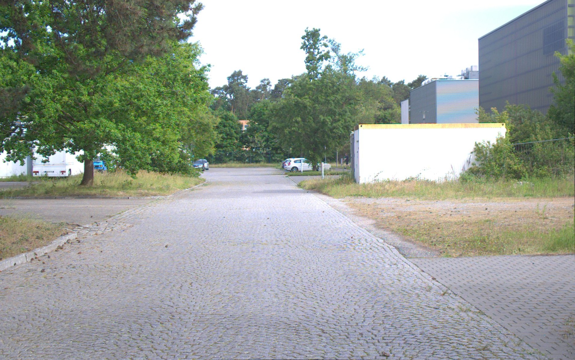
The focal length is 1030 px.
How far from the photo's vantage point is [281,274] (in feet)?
43.5

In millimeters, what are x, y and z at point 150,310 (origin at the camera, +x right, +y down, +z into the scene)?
(-1341, 1318, 10187)

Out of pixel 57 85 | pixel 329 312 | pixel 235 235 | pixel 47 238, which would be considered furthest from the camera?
pixel 57 85

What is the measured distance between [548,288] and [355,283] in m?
2.27

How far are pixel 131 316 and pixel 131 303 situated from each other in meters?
1.00

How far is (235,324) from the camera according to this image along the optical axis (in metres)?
9.26

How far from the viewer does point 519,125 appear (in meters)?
43.0

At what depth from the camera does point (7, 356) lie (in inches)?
316

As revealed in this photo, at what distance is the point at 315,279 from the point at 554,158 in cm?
3039

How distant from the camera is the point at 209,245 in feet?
59.2

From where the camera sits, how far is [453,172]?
139ft

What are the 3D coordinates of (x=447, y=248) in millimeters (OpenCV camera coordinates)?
(2670, 1172, 16890)

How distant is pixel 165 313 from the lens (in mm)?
9989

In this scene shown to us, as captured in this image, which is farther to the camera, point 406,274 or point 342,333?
point 406,274

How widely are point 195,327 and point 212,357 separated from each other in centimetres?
139

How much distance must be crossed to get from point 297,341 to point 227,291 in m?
3.05

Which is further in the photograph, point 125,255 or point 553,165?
point 553,165

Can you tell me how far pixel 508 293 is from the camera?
11.6 m

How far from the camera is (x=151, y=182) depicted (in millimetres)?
44582

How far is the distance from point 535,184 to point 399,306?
90.6 feet

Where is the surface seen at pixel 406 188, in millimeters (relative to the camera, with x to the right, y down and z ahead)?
(4629, 448, 39265)

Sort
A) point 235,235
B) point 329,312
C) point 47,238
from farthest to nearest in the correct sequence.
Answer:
point 235,235
point 47,238
point 329,312

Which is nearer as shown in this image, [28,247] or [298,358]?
[298,358]
